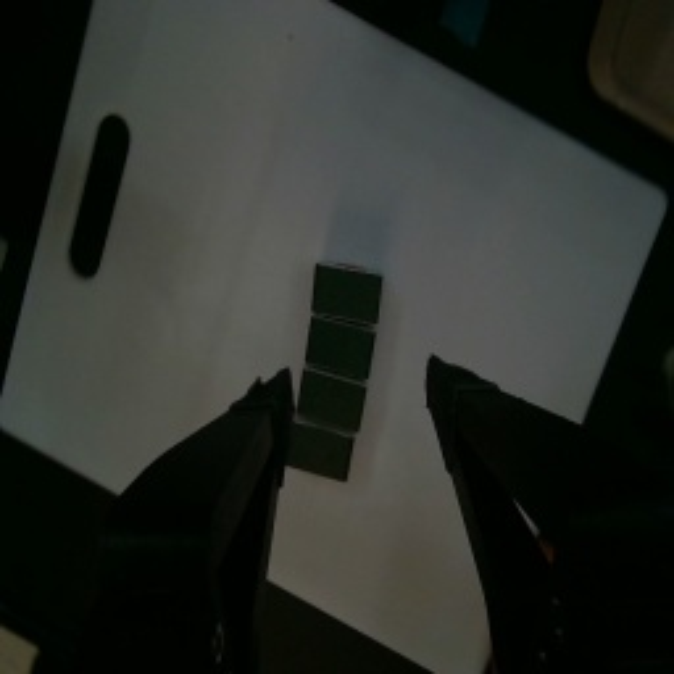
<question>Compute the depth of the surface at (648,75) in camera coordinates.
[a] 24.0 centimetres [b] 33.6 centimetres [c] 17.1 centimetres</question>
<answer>a</answer>
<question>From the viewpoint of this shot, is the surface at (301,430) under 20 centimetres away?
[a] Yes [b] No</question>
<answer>b</answer>
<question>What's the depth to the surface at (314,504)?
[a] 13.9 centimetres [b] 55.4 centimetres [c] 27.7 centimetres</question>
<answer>c</answer>
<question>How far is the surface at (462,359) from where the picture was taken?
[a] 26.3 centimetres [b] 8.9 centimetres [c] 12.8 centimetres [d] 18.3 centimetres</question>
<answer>a</answer>
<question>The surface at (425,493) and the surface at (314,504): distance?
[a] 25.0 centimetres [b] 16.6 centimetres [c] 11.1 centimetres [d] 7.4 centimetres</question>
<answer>d</answer>
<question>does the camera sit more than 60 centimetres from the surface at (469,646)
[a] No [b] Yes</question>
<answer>a</answer>
